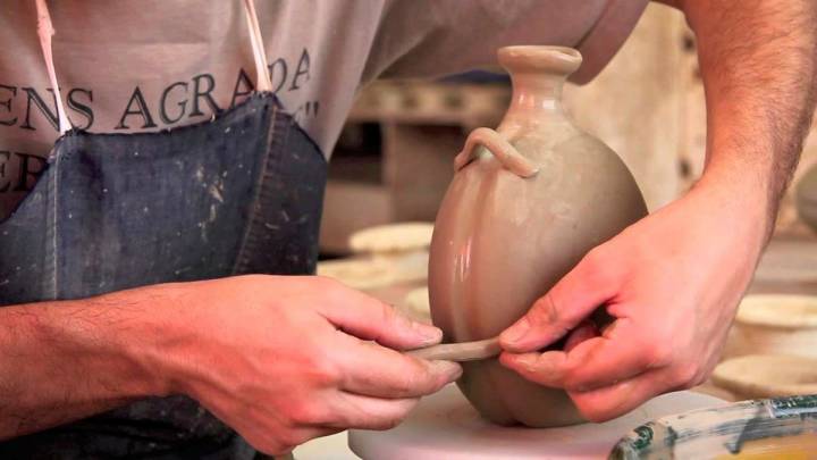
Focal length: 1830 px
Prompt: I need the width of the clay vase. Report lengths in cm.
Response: ~12.2 centimetres

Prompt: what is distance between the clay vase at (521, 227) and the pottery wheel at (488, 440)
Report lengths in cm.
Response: ~12.8 centimetres

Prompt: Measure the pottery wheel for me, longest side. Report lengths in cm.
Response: ~22.3 centimetres

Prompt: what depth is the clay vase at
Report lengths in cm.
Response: ~109.0 centimetres

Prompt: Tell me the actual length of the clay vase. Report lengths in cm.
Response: ~22.7 centimetres

